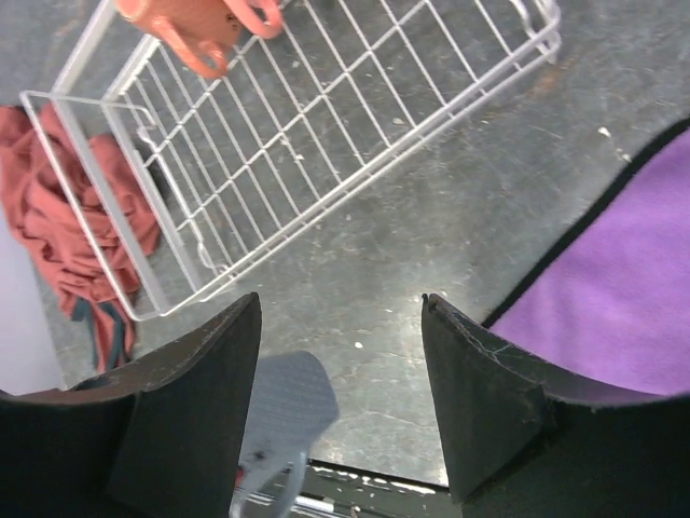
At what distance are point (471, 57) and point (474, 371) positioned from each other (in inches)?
12.45

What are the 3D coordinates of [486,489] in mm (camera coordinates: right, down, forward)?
(29, 47, 85)

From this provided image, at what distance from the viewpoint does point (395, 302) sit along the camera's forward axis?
0.413 meters

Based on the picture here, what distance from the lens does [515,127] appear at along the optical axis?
0.331m

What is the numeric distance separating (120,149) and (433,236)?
40.3cm

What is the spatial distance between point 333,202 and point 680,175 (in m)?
0.276

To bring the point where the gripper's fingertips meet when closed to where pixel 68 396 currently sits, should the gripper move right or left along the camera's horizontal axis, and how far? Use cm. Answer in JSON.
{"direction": "left", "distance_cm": 4.1}

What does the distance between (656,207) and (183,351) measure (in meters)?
0.329

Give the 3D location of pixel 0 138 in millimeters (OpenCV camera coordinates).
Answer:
(-497, -176, 602)

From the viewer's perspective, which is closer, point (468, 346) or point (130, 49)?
point (468, 346)

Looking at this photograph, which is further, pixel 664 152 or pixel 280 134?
pixel 280 134

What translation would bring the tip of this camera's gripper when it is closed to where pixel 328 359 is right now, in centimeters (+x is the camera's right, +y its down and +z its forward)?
(-1.6, 9.3, 31.6)

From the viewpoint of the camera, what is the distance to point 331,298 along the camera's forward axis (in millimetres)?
447

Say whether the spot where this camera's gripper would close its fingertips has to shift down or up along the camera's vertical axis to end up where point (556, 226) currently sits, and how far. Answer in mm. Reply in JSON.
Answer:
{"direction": "up", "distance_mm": 44}

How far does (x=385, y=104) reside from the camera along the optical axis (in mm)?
377

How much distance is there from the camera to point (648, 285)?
12.03 inches

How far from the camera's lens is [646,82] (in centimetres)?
28.7

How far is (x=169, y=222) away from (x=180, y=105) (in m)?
0.139

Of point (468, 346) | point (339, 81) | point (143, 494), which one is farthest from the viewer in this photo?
point (339, 81)

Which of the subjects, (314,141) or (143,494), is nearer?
(143,494)

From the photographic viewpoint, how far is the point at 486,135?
0.343 m

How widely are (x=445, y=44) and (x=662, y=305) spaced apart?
0.855ft

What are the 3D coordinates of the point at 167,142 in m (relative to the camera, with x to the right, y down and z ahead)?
(-0.218, -0.144, 0.515)

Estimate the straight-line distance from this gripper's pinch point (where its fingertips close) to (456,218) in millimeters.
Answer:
246

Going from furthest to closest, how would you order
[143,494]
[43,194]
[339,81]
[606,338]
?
[43,194], [339,81], [606,338], [143,494]

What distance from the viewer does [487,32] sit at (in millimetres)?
327

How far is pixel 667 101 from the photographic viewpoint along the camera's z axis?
28.4cm
